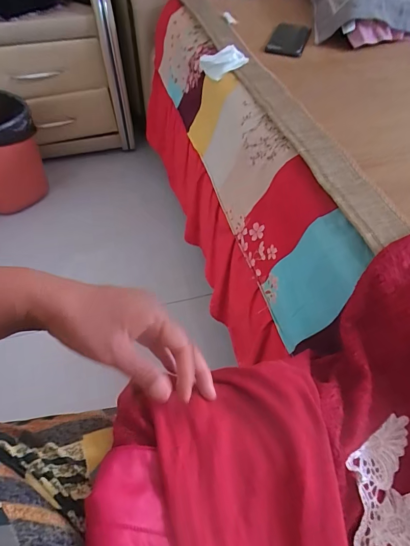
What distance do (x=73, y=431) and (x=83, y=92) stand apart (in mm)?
1352

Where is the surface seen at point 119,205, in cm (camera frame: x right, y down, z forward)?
(-38.8, -30.5, 166.9)

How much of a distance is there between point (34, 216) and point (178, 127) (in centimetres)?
91.7

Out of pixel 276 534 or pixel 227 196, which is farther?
pixel 227 196

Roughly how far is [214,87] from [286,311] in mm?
479

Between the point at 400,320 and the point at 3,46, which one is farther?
the point at 3,46

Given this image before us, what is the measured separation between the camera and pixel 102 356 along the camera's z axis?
0.280 metres

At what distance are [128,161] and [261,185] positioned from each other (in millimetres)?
1106

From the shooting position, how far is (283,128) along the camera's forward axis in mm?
570

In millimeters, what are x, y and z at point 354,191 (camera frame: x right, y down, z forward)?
(188, -103, 465)

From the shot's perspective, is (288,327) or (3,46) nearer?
(288,327)

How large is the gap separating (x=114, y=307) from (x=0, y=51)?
4.423 feet

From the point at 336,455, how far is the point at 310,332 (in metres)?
0.198

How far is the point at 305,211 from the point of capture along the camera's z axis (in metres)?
0.505

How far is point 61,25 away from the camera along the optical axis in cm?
119.2

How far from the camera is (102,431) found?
31.7cm

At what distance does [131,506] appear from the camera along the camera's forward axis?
0.254 m

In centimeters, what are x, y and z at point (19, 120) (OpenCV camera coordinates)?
(-56.0, -46.0, 111.6)

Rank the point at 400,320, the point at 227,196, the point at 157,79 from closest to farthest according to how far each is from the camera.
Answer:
the point at 400,320 → the point at 227,196 → the point at 157,79

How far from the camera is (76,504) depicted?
273 millimetres

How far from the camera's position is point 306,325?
476mm

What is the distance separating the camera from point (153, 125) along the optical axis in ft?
4.063

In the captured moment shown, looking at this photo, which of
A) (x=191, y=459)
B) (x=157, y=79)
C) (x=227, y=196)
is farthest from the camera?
(x=157, y=79)
